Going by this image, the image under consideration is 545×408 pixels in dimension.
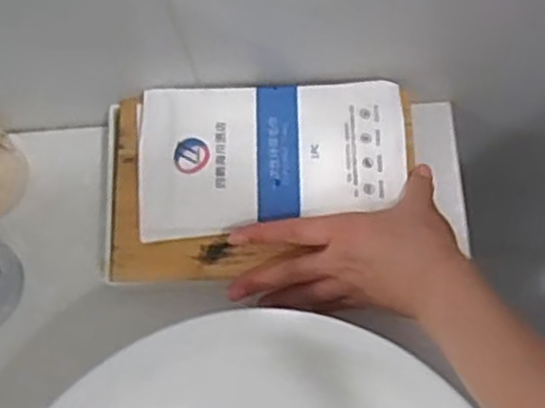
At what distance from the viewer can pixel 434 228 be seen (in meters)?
0.493

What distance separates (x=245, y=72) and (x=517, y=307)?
883 millimetres

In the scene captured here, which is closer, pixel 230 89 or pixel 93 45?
pixel 93 45

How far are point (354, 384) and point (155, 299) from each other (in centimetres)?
17.9

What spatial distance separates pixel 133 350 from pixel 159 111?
190 mm

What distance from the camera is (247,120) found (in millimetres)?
579

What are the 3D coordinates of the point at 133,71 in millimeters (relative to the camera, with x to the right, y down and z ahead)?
(-107, -102, 568)

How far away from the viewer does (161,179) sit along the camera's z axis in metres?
0.572

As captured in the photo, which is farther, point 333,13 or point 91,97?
point 91,97

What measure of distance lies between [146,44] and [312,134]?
0.143 metres

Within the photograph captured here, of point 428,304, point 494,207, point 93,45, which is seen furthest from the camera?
point 494,207

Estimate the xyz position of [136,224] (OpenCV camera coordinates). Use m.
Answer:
(-0.105, 0.016, 0.578)

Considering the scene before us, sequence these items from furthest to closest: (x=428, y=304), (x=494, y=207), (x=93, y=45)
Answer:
(x=494, y=207) → (x=93, y=45) → (x=428, y=304)

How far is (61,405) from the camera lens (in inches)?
19.11

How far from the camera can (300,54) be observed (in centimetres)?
54.1

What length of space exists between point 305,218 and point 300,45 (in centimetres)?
12.3

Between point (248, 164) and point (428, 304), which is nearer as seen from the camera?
point (428, 304)

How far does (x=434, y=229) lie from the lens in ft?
1.618

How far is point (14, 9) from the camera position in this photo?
47.5 centimetres

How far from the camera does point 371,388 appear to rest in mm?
536

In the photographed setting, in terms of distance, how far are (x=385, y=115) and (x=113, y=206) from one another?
22.2 cm

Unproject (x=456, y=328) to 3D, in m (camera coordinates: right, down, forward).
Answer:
(0.103, 0.069, 0.425)

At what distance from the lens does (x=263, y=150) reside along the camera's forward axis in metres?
0.574
